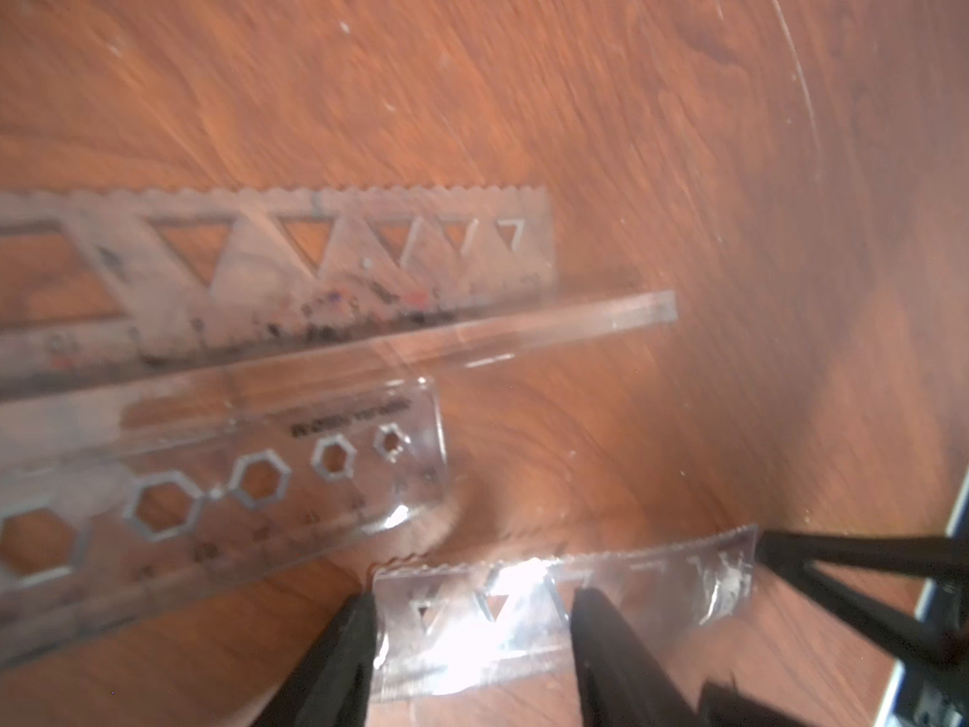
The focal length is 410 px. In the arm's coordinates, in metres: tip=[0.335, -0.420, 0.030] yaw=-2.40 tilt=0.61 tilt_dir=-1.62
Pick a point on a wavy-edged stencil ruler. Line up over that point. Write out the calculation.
Wavy-edged stencil ruler: at (60, 291)
Going straight down, the gripper lands at: (458, 573)
Offset right in the picture: about -0.074 m
Offset up in the picture: about 0.065 m
Picture right, in the arm's axes = (cos(yaw), sin(yaw)) = (cos(-2.40), sin(-2.40)) = (-0.737, -0.675)
Picture up, in the arm's axes = (-sin(yaw), cos(yaw)) = (0.675, -0.737)
Move = offset right * picture right + offset up * picture up = -0.074 * (-0.737, -0.675) + 0.065 * (0.675, -0.737) = (0.098, 0.002) m
New position = tip + move = (0.335, -0.420) + (0.098, 0.002) = (0.433, -0.418) m
Length of the move = sqrt(0.098^2 + 0.002^2) = 0.098 m
Lined up before the move (within 0.02 m)? 0.098 >= 0.02, so no
